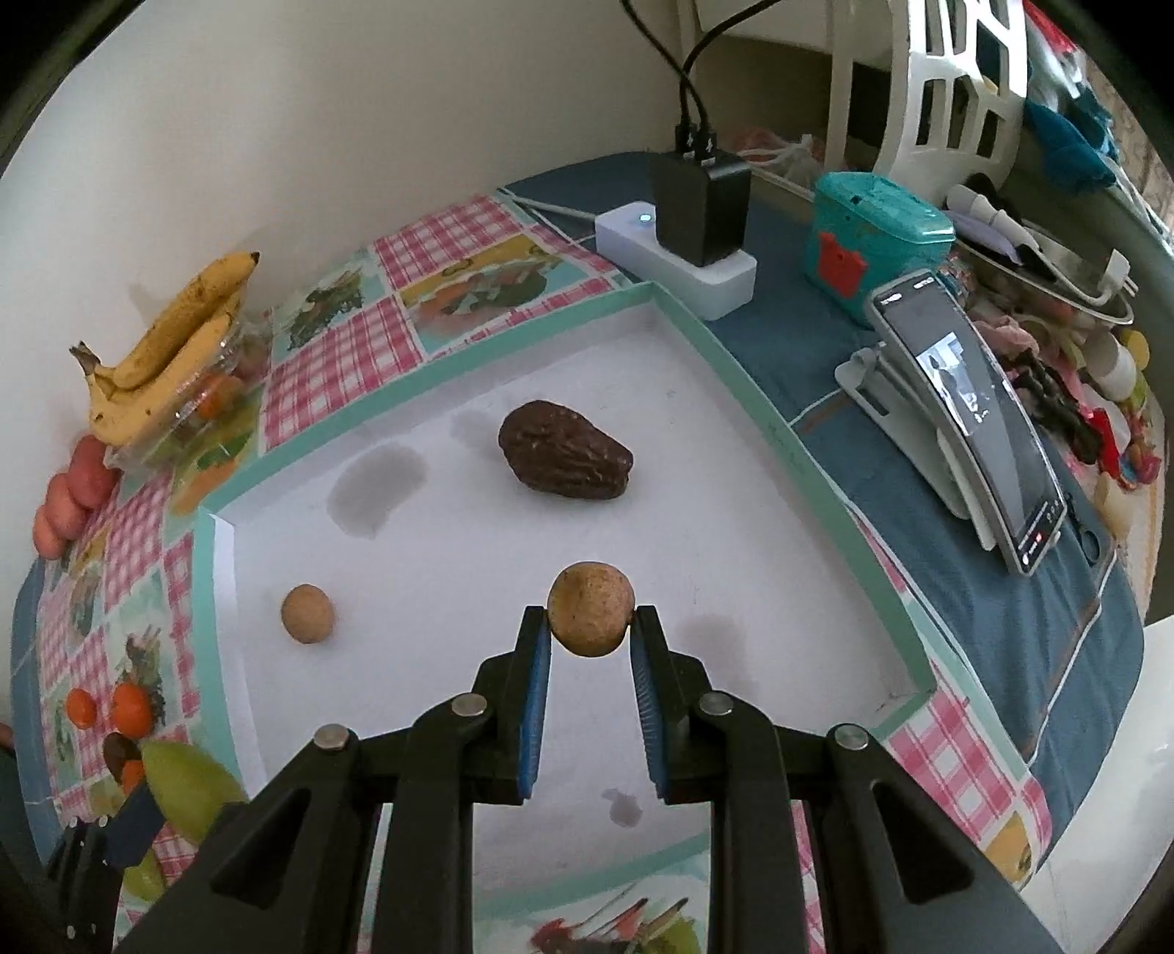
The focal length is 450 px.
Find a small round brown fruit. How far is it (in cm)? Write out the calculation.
Pixel: (591, 618)
Opposite edges: (580, 656), (599, 562)
Apparent size = sqrt((599 - 580)^2 + (656 - 562)^2) = 96 px
Real size ≈ 2.5 cm
Depth = focal length * real size / apparent size = 450 * 2.5 / 96 = 11.7 cm
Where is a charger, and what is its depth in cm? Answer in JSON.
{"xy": [701, 210], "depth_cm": 19.3}
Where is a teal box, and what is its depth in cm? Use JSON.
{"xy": [874, 232], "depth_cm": 17.6}
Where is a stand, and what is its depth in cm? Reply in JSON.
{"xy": [911, 438], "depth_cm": 18.7}
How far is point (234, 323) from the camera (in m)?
0.25
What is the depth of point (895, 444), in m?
0.19
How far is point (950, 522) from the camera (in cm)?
16.6
